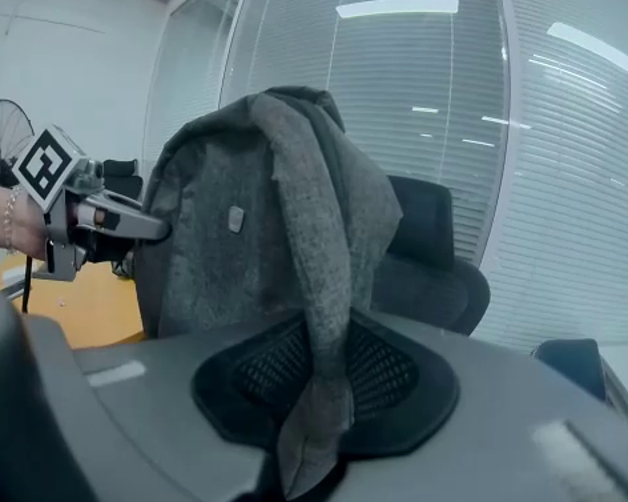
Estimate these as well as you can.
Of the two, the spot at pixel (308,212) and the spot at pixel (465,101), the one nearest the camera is the spot at pixel (308,212).
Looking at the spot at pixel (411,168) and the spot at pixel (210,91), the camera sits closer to the spot at pixel (411,168).
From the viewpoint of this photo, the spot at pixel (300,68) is 52.2 centimetres away.
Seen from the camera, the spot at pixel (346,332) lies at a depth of 10.3 centimetres.
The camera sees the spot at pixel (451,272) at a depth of 36.8 centimetres.
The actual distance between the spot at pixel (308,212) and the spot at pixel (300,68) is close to 74.3 centimetres.
